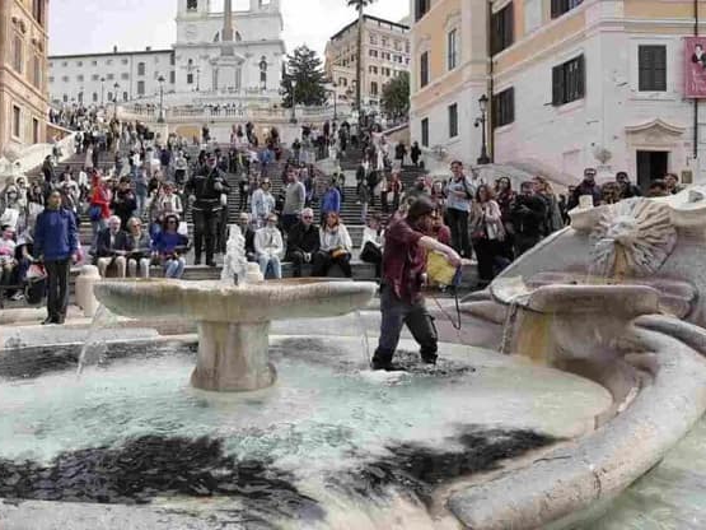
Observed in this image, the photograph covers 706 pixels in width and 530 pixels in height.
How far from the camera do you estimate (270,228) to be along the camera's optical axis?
12.3m

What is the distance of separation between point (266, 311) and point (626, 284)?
3040mm

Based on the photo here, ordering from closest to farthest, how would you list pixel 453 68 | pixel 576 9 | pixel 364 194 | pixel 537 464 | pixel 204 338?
pixel 537 464 < pixel 204 338 < pixel 364 194 < pixel 576 9 < pixel 453 68

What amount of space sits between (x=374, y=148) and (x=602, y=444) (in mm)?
27082

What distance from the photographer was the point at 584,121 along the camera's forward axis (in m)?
24.0

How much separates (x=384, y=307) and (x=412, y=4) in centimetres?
3624

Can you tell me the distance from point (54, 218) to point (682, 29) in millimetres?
21727

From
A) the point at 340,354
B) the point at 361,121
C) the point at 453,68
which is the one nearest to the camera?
the point at 340,354

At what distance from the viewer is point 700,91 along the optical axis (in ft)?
75.9

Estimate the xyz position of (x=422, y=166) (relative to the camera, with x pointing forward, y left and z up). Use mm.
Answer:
(31117, -2998, 4236)

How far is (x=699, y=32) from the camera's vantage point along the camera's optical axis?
23427mm

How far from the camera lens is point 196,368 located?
16.8 feet

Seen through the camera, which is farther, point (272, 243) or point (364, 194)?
point (364, 194)

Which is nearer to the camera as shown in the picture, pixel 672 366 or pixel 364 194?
pixel 672 366

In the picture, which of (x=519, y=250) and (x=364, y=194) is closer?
(x=519, y=250)

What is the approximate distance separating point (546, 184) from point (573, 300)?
6.11 metres

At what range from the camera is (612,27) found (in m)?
23.0

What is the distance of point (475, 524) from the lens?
2.53 meters

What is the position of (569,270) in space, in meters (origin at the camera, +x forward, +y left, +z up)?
(7.01, -2.08, -0.05)

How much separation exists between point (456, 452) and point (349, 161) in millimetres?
30387

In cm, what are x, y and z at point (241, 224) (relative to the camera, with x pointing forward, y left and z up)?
(1339, 209, 75)

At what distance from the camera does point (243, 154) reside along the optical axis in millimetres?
29740

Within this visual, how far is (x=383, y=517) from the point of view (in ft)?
8.79
